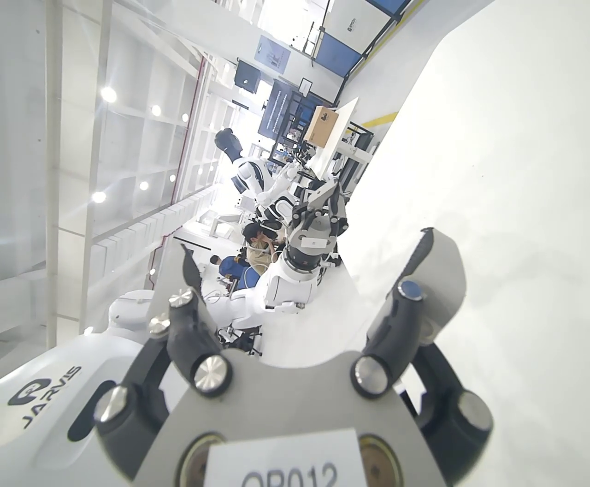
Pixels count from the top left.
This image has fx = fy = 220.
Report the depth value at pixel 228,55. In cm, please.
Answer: Close to 376.9 cm.
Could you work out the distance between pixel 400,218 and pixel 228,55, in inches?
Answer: Around 191.9 in.
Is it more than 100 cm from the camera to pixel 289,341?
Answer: yes
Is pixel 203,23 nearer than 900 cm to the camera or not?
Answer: yes
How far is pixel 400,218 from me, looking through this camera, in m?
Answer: 0.398 m from the camera.
